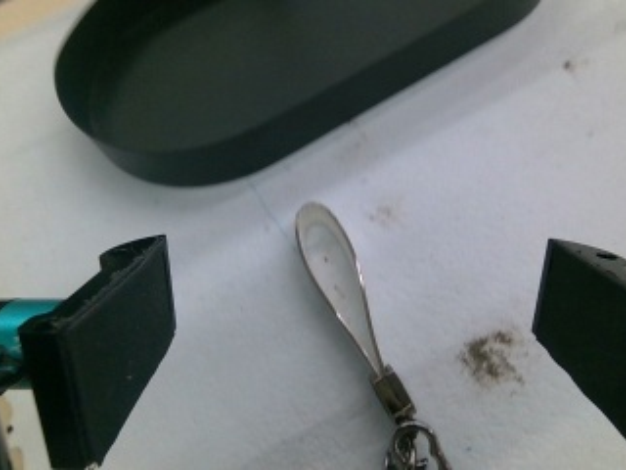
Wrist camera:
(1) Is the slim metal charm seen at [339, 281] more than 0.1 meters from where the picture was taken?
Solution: yes
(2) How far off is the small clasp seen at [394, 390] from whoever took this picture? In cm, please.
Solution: 15.6 centimeters
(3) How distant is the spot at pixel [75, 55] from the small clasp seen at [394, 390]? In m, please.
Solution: 0.239 meters
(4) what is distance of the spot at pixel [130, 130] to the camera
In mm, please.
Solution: 235 millimeters
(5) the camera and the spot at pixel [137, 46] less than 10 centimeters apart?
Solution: no
